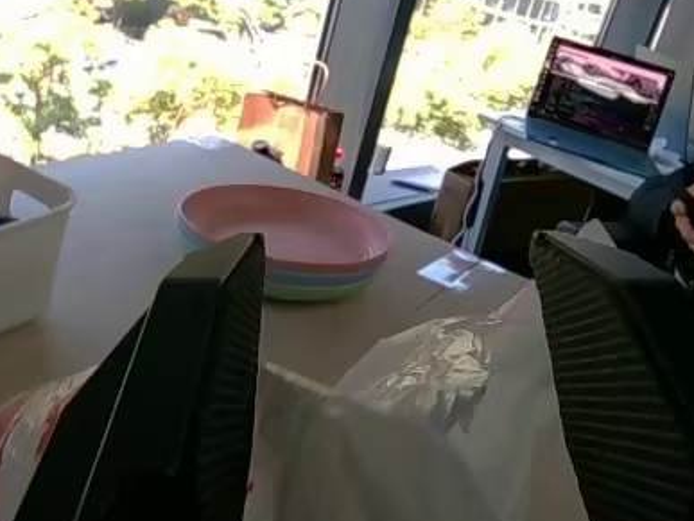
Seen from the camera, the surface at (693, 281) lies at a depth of 25.0 cm.
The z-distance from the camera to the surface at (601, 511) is 8.0 cm.
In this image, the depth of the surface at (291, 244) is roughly 67.2 cm.
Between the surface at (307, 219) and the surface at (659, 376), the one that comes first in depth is the surface at (659, 376).
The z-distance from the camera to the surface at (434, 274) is 70.0 cm.
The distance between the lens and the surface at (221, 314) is 7.3 cm.
